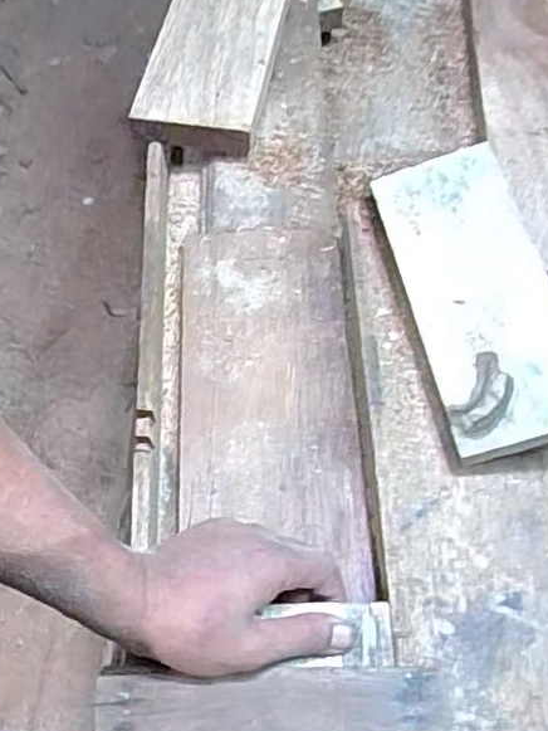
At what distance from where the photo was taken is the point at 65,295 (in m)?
1.426

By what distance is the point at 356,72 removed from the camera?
0.844 metres

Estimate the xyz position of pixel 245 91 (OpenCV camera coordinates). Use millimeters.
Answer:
(-26, -239, 680)

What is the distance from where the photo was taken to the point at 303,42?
2.561ft

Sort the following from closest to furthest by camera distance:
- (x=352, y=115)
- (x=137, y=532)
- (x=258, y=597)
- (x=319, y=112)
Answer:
(x=258, y=597)
(x=137, y=532)
(x=319, y=112)
(x=352, y=115)

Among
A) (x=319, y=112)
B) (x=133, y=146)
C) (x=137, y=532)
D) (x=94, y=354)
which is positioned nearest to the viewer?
(x=137, y=532)

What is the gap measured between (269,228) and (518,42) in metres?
0.396

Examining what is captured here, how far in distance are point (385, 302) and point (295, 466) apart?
0.724ft

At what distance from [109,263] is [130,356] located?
0.205 m

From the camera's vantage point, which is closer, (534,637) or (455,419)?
(534,637)

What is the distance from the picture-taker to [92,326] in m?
1.391

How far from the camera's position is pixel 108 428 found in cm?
129.5

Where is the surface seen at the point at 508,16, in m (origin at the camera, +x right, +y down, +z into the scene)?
(0.256, -0.381, 0.872)

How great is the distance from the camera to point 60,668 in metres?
1.088

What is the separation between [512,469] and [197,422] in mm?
252

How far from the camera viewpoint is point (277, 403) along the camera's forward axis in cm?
55.3

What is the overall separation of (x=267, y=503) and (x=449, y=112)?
1.620 ft

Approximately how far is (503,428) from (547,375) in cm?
5.3

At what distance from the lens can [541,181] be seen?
735mm

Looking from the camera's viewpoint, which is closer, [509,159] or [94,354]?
[509,159]

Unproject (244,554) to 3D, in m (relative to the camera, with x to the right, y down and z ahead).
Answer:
(-0.017, 0.105, 0.422)

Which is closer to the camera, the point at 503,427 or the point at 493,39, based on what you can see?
the point at 503,427

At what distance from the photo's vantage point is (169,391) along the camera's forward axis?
0.580 m
